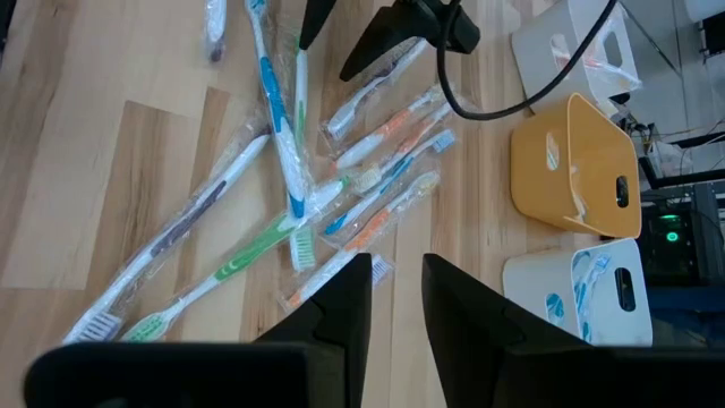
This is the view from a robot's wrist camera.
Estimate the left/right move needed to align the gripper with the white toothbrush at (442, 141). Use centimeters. Best guess: 6.9 centimeters to the right.
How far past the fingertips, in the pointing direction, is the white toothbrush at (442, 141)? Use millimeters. 273 millimeters or so.
